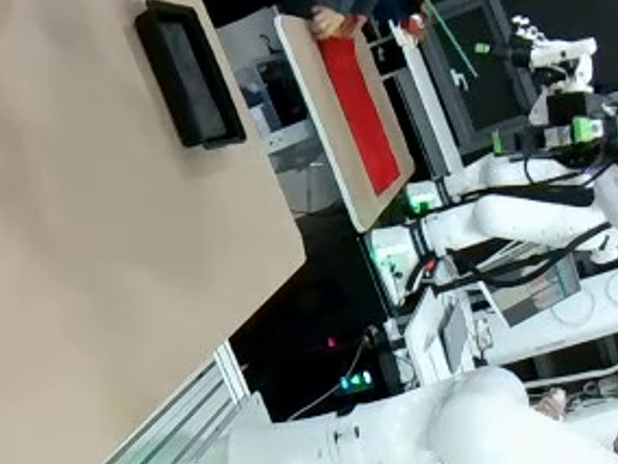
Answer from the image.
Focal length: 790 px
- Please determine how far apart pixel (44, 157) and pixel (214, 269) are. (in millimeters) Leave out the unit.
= 281
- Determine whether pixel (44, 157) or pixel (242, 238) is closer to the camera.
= pixel (44, 157)
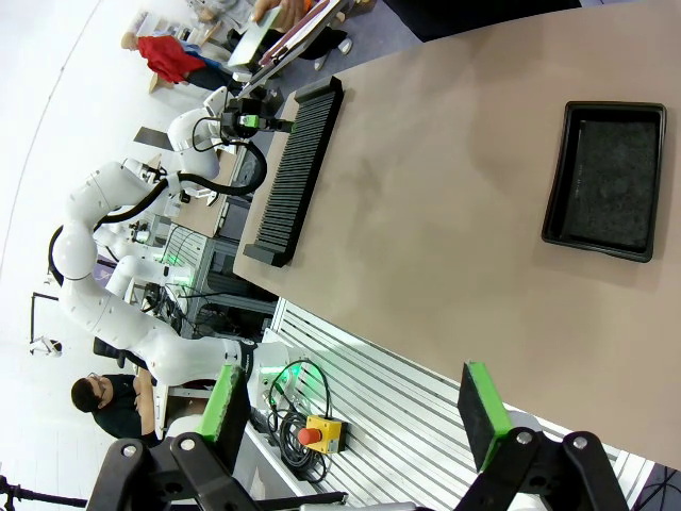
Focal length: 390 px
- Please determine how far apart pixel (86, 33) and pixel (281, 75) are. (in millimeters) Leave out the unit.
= 2629
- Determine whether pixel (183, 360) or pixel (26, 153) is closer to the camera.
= pixel (183, 360)
